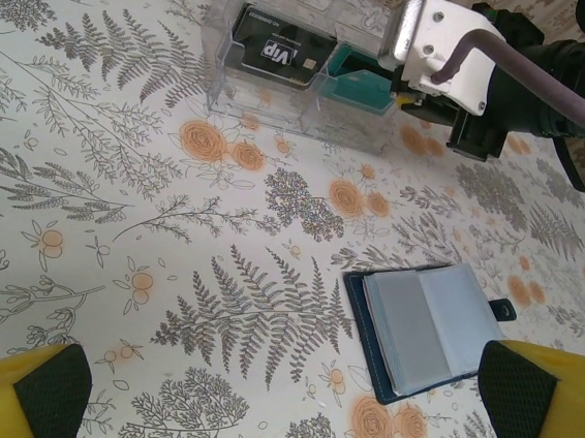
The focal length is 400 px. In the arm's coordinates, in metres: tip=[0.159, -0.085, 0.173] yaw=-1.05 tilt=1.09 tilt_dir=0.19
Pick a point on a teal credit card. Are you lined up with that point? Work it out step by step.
Teal credit card: pixel (360, 84)
Spot straight below the gripper: (122, 415)
Offset right in the picture ≈ 0.151 m
Offset up in the picture ≈ 0.279 m
Picture right, in the arm's axes = (cos(yaw), sin(yaw)) = (cos(-1.05), sin(-1.05)) = (0.498, -0.867)
Picture up, in the arm's axes = (-sin(yaw), cos(yaw)) = (0.867, 0.498)
Move = offset right × picture right + offset up × picture up = 0.151 × (0.498, -0.867) + 0.279 × (0.867, 0.498) = (0.317, 0.008) m
New position = tip + move = (0.159, -0.085) + (0.317, 0.008) = (0.476, -0.077) m
Length of the move = √(0.317² + 0.008²) = 0.317 m
Lined up (within 0.02 m)? 0.317 ≥ 0.02, so no
